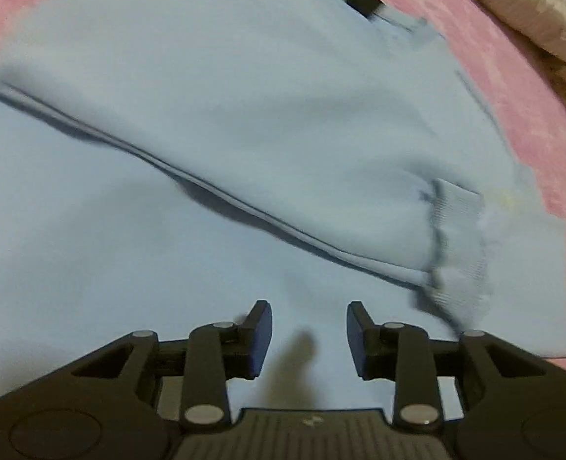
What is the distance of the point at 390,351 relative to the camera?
9.7 cm

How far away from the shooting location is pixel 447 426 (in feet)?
0.187

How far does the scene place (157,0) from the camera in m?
0.200

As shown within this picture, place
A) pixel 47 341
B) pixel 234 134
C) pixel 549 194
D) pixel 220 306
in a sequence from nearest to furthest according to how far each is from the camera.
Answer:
pixel 47 341 < pixel 220 306 < pixel 234 134 < pixel 549 194

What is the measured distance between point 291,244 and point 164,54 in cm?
13.9

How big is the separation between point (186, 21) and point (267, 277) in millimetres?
174

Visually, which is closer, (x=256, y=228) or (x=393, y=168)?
(x=256, y=228)

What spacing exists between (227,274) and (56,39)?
0.173 metres

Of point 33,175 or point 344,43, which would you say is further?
point 344,43

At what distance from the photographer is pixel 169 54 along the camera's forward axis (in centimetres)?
19.7

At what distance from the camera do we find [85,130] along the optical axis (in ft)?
0.524

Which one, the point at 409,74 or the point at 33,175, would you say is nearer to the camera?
the point at 33,175

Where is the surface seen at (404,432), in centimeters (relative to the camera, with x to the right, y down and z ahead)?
(2.2, 3.8, 5.7)

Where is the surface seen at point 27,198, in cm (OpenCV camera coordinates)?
(-12.2, -1.4, 14.0)

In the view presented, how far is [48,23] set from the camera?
0.527 ft

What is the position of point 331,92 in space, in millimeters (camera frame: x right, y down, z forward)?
(35, -101, 251)

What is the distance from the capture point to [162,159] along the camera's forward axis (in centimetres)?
17.7

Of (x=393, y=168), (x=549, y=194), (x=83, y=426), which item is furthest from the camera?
(x=549, y=194)

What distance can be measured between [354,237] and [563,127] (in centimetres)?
62.6

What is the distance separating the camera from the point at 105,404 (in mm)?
61

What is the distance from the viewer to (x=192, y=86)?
7.86 inches

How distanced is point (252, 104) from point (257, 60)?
38 millimetres

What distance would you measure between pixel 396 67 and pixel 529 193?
0.814 ft
